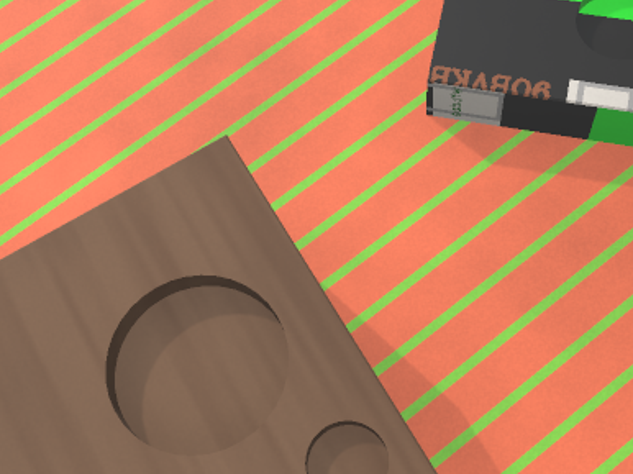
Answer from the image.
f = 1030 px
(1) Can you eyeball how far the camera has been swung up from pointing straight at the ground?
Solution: 23 deg
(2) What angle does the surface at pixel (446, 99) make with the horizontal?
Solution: 90 deg
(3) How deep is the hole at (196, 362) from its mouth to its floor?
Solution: 0.007 m
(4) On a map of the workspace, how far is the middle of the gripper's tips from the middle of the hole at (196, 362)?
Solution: 0.052 m
